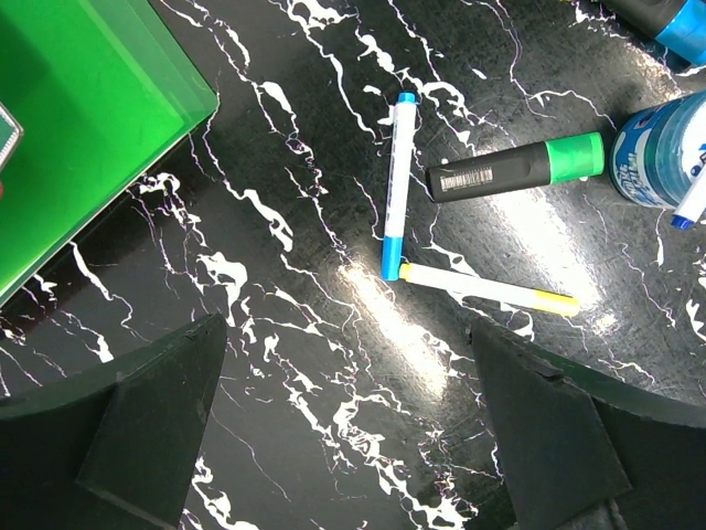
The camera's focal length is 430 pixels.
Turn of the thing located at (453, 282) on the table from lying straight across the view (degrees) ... 11°
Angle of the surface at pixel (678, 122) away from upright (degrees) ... 6°
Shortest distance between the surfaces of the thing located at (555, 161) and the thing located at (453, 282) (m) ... 0.044 m
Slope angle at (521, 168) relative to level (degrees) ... 7°
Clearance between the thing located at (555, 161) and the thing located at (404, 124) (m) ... 0.011 m
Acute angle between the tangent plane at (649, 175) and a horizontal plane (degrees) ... 89°
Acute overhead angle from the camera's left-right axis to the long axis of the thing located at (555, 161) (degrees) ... 11°
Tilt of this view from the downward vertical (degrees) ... 12°
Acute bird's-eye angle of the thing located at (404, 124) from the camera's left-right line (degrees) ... 86°
